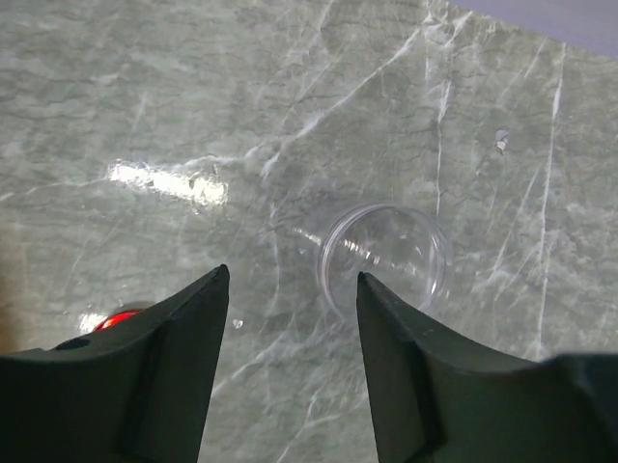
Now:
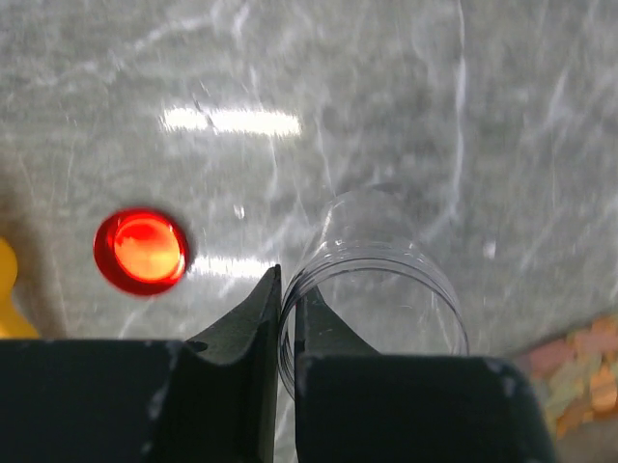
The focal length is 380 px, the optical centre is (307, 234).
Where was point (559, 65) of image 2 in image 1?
[502, 238]
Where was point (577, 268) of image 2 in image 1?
hidden
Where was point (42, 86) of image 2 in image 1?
[69, 186]
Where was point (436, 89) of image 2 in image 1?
[416, 242]
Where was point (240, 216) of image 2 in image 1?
[238, 325]
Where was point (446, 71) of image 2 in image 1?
[425, 230]
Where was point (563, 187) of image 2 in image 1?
[501, 329]
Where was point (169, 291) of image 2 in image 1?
hidden
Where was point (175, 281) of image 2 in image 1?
hidden
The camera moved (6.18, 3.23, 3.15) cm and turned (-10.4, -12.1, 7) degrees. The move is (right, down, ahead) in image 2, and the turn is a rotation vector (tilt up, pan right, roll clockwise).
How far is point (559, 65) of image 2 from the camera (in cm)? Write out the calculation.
Match in image 1: (502, 238)
Lens distortion: small
Corrected for the turn = (502, 238) rotated by (10.4, 12.1, -7) degrees = (618, 130)
Parallax in y = 130 - 65 = 65 px
Pixels from centre = 130 - 234 = -104 px
Depth = (focal length * move down - pixels from centre * move ahead) / parallax = (380 * 3.23 - (-104) * 3.15) / 65 = (1227.4 - (-327.6)) / 65 = 1555 / 65 = 23.9 cm
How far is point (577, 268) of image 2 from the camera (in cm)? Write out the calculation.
Match in image 1: hidden, so can't triangulate
Estimated depth ≈ 26.5 cm
